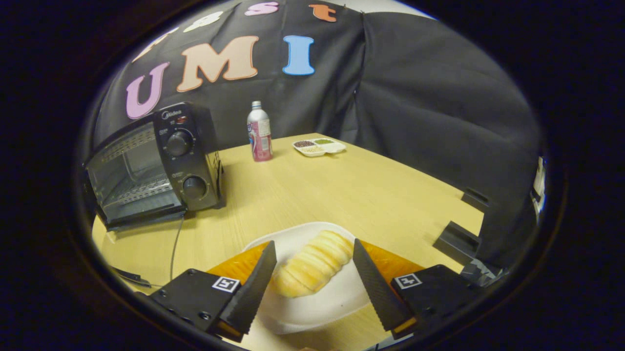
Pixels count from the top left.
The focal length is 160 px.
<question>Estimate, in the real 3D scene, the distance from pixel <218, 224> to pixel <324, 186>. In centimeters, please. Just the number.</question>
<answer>20.7</answer>
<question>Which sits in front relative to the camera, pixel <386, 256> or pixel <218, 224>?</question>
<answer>pixel <386, 256></answer>
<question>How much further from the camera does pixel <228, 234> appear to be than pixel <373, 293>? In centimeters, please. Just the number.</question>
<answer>11.7</answer>
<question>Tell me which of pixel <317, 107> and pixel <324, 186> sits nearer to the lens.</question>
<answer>pixel <324, 186></answer>
